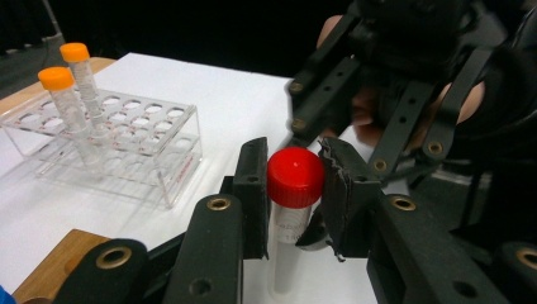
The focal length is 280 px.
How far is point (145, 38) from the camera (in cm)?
121.5
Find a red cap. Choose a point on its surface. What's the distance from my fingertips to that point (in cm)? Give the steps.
Where the fingertips would meet: at (292, 170), depth ≈ 11.4 cm
Red cap: at (295, 170), depth ≈ 8.7 cm
Forward = object depth − fingertip depth = 8.7 − 11.4 = -2.7 cm
Right of the fingertips ≈ -0.1 cm
Down from the fingertips ≈ -0.2 cm
Distance = √(forward² + right² + down²) = √((-2.7)² + (-0.1)² + (-0.2)²) = 2.7 cm
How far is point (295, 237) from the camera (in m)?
0.11
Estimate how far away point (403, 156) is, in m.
0.12
